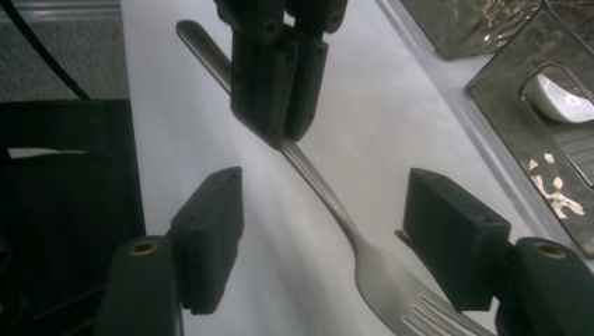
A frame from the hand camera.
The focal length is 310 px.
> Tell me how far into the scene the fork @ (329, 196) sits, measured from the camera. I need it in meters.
The camera sees the fork @ (329, 196) at a depth of 0.119 meters.
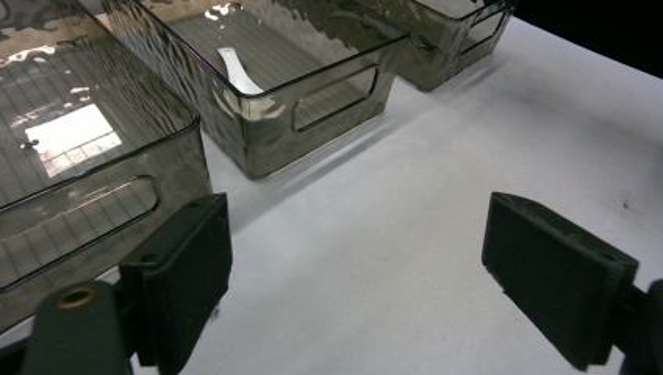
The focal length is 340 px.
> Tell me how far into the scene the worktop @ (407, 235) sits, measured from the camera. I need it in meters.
The camera sees the worktop @ (407, 235) at a depth of 0.237 meters.
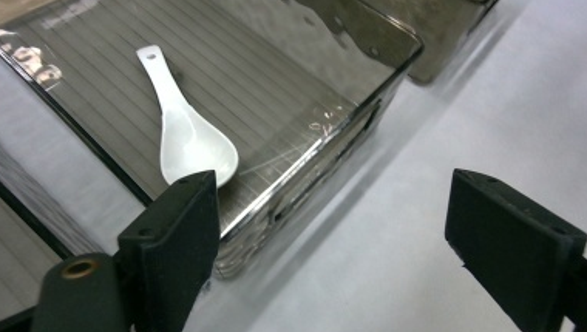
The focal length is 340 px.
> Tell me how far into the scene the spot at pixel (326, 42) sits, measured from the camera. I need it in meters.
The camera sees the spot at pixel (326, 42) at a depth of 0.223 meters.
